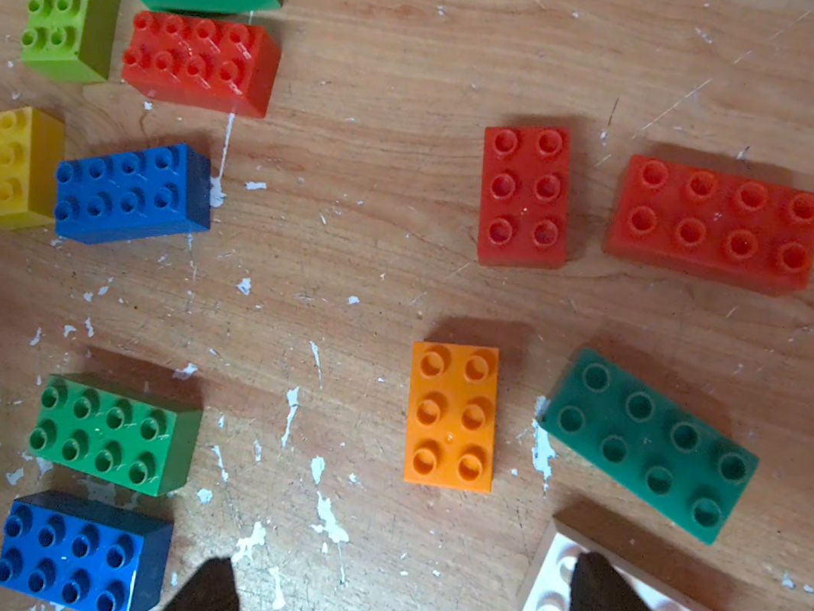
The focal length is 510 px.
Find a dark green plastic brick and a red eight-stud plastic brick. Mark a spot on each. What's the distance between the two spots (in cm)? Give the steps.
Dark green plastic brick: at (647, 444), depth ≈ 17.1 cm
Red eight-stud plastic brick: at (715, 222), depth ≈ 17.9 cm
Gap in the image plane ≈ 7.5 cm
Depth gap = 17.9 - 17.1 = 0.8 cm
Total distance = √(gap in the image plane² + depth gap²) = √(7.5² + 0.8²) = 7.5 cm
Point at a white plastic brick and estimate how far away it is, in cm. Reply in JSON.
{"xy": [550, 603], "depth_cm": 16.8}
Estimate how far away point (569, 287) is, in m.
0.203
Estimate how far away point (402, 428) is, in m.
0.208
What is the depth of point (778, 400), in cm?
18.3
